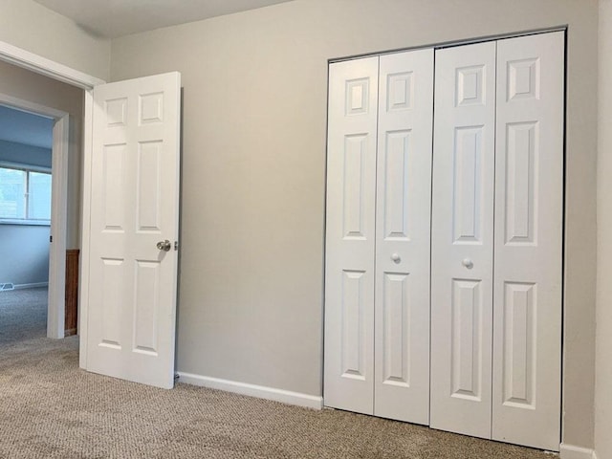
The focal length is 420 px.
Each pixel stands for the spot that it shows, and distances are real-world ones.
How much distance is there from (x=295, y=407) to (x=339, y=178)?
4.36 feet

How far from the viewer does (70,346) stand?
3.54 metres

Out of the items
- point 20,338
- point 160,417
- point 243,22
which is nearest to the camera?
point 160,417

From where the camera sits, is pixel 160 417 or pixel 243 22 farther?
pixel 243 22

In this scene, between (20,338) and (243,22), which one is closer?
(243,22)

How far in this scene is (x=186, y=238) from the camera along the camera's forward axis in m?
2.81

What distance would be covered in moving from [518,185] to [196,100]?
2.00 metres

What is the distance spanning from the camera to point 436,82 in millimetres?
2221

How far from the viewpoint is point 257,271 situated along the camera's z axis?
8.52 ft

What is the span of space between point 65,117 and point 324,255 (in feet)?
9.72

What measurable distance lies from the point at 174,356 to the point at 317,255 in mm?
1166

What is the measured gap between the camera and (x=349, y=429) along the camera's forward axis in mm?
2154

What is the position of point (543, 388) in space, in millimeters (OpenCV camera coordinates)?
(1120, 751, 2002)

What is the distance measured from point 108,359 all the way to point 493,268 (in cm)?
248

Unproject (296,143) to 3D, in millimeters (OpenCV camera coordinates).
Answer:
(-54, -505, 2506)

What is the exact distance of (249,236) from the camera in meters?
2.62

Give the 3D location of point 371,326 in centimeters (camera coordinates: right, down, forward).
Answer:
(36, 53, 233)

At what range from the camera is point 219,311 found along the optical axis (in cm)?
270

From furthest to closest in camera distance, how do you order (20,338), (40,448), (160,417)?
(20,338) > (160,417) > (40,448)

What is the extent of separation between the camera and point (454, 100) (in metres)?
2.19

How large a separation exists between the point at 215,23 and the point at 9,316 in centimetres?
404

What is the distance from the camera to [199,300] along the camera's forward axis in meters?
2.76

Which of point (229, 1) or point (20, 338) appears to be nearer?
point (229, 1)
